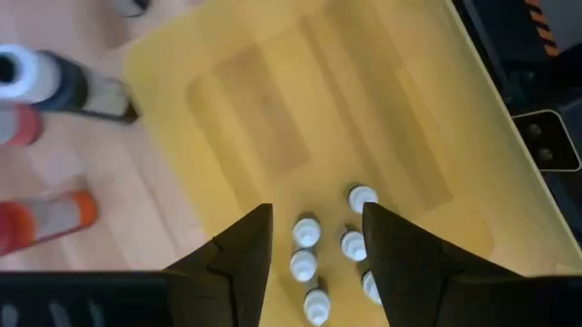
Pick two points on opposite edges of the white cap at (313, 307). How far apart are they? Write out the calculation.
True span ~ 1.8 cm
Edge pixels: (304, 307), (330, 307)
Span in the image = 330 - 304 = 26 px
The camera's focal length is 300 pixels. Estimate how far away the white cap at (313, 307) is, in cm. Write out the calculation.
Distance from the camera = focal length * true span / span in the image = 300 * 1.8 / 26 = 20.8 cm
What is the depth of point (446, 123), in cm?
22.7
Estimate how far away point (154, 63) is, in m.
0.236
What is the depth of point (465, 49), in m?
0.225
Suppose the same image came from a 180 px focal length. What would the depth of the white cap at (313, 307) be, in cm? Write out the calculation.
Distance from the camera = focal length * true span / span in the image = 180 * 1.8 / 26 = 12.5 cm
